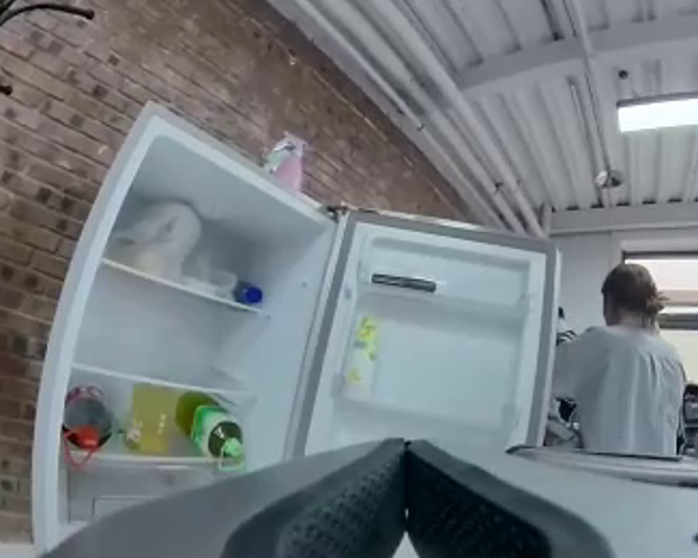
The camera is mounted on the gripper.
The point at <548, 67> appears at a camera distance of 4.3 feet.
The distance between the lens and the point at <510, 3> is 3.9 feet.
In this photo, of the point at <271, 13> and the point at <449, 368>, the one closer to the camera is the point at <449, 368>.
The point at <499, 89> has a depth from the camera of 5.1 feet.
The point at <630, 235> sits 7.4 feet from the camera.
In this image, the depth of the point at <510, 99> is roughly 5.8 feet.
